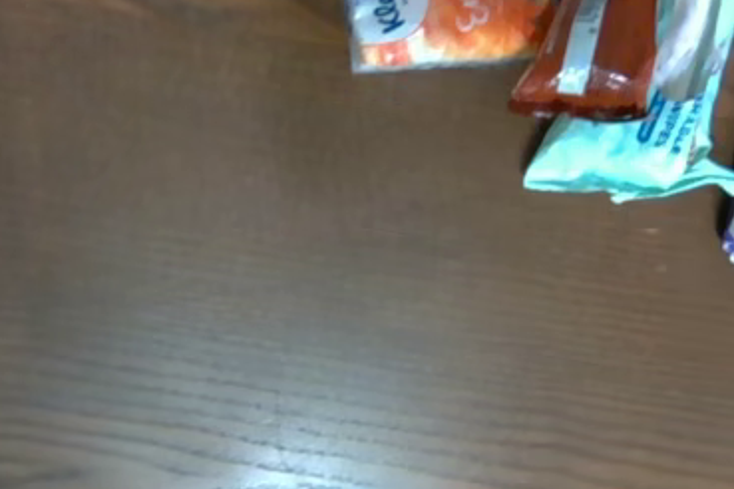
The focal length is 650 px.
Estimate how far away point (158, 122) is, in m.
0.246
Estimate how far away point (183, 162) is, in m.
0.250
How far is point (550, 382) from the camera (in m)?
0.289
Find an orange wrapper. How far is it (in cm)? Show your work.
Location: (432, 20)
Opposite edges: (351, 22), (548, 22)
Size in pixels = 548 − 351 = 197 px
True size ≈ 7.0 cm
Depth = focal length × true size / size in pixels = 650 × 7.0 / 197 = 23.1 cm
